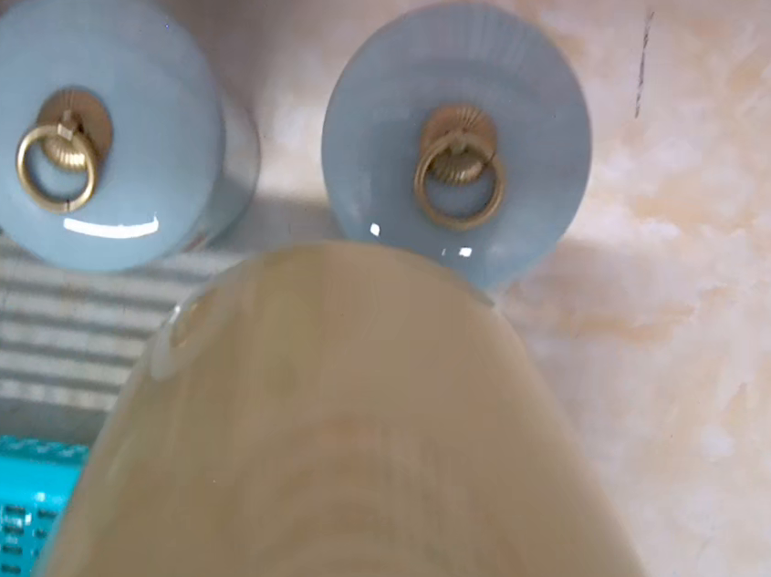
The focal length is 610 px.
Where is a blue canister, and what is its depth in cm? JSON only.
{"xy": [459, 115], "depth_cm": 17.3}
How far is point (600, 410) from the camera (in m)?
0.28
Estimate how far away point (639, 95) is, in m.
0.27
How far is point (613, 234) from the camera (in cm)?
27.1
